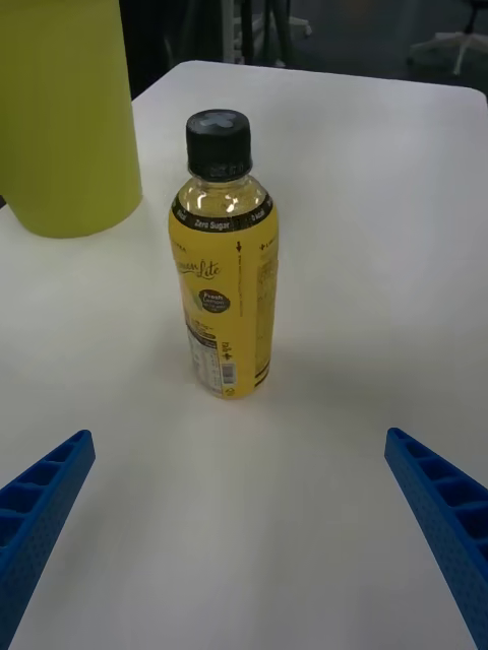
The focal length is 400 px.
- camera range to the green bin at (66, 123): 36.5 centimetres
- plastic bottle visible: yes
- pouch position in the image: not in frame
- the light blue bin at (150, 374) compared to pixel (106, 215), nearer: not in the image
